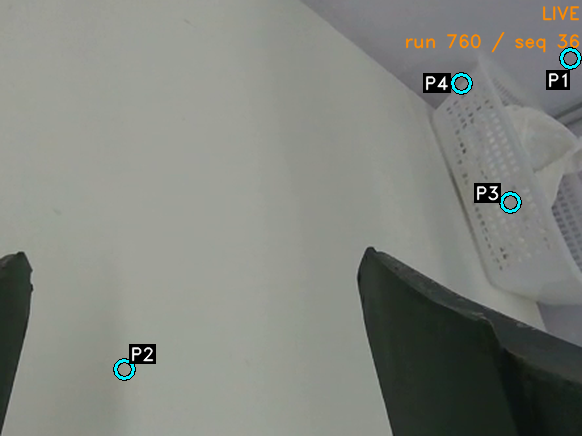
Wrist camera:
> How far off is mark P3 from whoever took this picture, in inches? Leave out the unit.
29.6
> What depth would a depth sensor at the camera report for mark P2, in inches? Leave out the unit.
11.6
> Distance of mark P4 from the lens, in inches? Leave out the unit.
32.8
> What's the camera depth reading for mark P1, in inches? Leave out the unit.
35.1
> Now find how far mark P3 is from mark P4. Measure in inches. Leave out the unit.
7.6
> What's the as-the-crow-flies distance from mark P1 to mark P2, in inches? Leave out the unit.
32.9
